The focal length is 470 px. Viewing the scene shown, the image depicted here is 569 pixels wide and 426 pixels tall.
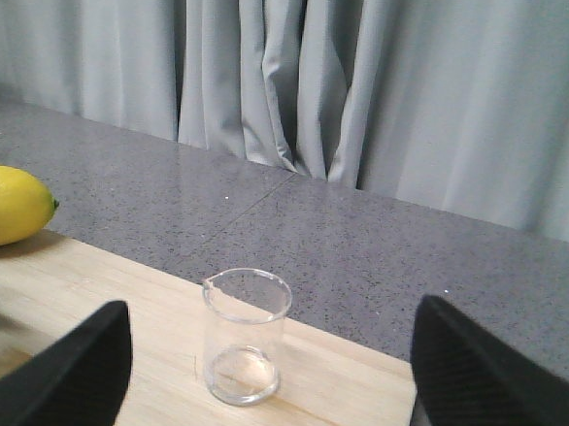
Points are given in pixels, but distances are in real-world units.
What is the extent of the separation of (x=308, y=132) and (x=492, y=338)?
21.55 inches

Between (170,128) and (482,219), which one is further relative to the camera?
(170,128)

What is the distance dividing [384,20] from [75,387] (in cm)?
55.1

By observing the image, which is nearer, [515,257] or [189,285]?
[189,285]

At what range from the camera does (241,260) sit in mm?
441

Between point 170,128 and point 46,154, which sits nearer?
point 46,154

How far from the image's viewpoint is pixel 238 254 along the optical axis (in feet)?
1.47

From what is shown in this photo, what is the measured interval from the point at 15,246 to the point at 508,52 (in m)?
0.51

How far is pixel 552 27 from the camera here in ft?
1.63

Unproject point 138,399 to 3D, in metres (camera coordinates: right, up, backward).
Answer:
(-0.080, -0.102, -0.264)

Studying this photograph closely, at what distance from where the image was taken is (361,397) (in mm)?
282

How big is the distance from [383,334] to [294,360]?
9.3 cm

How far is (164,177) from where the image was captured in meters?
0.60

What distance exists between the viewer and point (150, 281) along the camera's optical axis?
0.36 meters

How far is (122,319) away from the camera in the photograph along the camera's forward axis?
107 millimetres

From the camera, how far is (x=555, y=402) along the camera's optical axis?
0.07 meters

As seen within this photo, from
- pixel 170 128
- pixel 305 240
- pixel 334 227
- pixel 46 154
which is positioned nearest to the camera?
pixel 305 240

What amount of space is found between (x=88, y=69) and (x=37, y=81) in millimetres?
104

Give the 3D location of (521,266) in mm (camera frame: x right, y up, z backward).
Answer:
(241, -54, -491)

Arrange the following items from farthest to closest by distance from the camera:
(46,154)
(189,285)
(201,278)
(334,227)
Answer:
1. (46,154)
2. (334,227)
3. (201,278)
4. (189,285)

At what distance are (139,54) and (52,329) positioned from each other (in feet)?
1.66

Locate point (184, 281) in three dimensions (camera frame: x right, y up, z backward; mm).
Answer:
(-77, -53, -366)

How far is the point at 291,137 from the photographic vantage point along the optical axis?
65.8 cm
